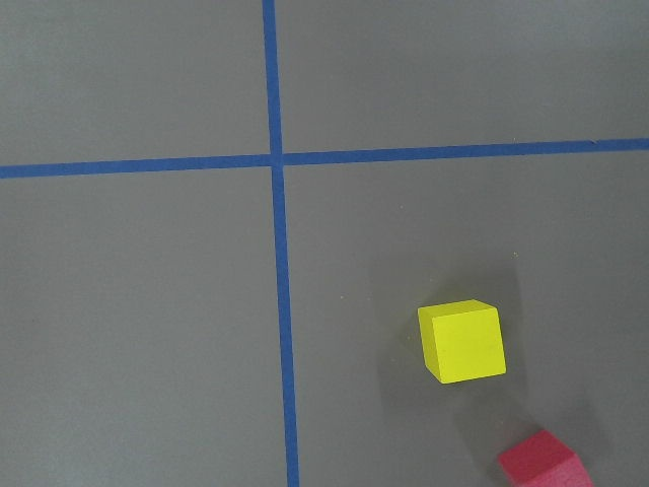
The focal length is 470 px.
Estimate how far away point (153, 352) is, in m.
0.391
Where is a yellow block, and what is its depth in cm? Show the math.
Pixel: (461, 342)
Edge pixels: (421, 347), (501, 335)
Size in the image = √((501 − 421)² + (347 − 335)²) = 81 px
Physical size ≈ 6.4 cm
Depth = focal length × physical size / size in the image = 470 × 6.4 / 81 = 37.1 cm
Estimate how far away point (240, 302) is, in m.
0.392
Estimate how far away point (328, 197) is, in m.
0.394
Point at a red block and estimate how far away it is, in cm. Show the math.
Pixel: (542, 462)
Edge pixels: (499, 458), (579, 458)
Size in the image = 579 − 499 = 80 px
Physical size ≈ 6.3 cm
Depth = focal length × physical size / size in the image = 470 × 6.3 / 80 = 37.0 cm
